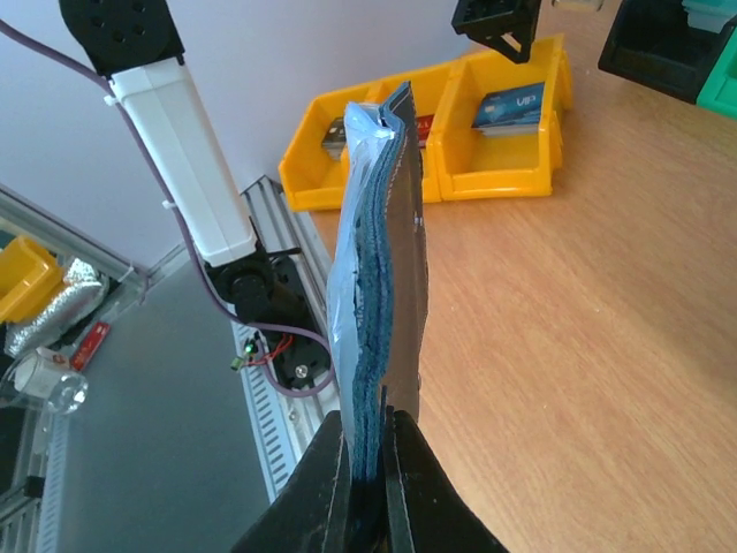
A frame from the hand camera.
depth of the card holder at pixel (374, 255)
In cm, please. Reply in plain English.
8.2 centimetres from the camera.
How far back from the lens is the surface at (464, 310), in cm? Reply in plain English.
Depth: 46.3 centimetres.
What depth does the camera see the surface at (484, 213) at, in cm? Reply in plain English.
Somewhere near 51.3 centimetres.
